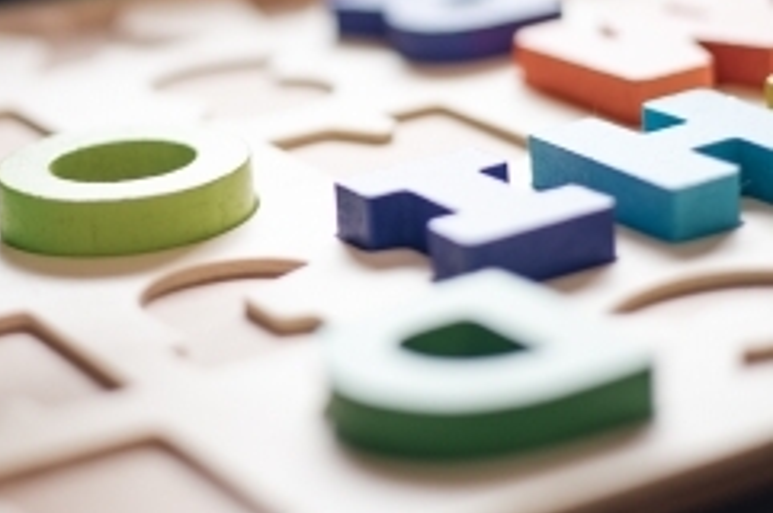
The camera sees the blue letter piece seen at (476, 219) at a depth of 0.443 meters.
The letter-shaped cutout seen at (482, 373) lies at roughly 0.398 meters from the camera.
